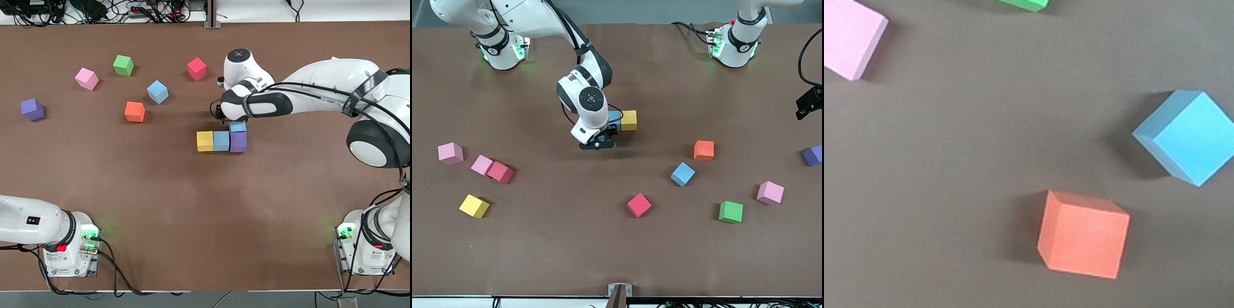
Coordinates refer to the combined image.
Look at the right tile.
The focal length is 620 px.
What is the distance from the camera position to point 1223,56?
0.622 metres

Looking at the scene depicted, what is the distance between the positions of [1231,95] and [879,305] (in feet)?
1.315

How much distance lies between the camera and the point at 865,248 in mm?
599

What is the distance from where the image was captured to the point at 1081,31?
1.966ft

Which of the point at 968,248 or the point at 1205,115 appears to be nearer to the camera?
the point at 1205,115

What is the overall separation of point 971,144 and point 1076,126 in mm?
103

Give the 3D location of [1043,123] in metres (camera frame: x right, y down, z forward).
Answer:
(0.012, -0.029, 0.606)

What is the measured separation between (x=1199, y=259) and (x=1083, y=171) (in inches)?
5.78

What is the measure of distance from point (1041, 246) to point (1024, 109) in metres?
0.131

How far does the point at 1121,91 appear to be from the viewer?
0.613 metres

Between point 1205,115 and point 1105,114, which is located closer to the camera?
point 1205,115

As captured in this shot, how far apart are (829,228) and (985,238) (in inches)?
6.09

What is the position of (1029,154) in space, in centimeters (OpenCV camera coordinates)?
(-0.2, 0.0, 60.9)

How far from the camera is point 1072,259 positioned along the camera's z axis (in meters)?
0.565

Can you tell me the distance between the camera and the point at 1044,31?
23.39 inches

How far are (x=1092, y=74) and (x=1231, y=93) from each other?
13.5 centimetres

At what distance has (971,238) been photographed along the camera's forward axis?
2.010ft

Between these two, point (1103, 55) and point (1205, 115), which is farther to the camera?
point (1103, 55)

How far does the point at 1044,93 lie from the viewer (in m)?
0.603

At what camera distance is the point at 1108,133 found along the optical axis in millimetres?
617

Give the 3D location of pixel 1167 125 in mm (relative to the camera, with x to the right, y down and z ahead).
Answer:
(118, -25, 562)
